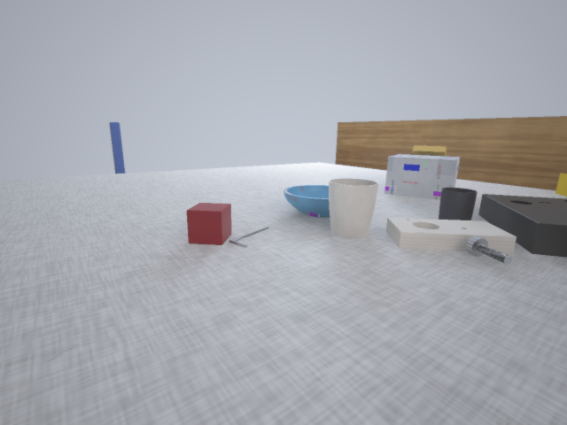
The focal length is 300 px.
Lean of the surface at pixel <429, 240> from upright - 0°
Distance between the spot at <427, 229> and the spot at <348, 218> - 8.3 cm
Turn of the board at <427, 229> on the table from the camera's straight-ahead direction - 85°
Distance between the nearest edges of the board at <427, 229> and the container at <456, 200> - 3.6 cm
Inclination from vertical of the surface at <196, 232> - 0°
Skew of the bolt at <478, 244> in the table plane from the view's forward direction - 10°
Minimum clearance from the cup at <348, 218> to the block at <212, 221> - 11.3 cm
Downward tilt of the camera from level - 14°
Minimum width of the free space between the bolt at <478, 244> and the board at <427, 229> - 0.4 cm
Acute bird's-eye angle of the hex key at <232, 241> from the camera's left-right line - 55°
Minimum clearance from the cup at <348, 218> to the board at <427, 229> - 2.1 cm
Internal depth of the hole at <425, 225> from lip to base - 0.6 cm
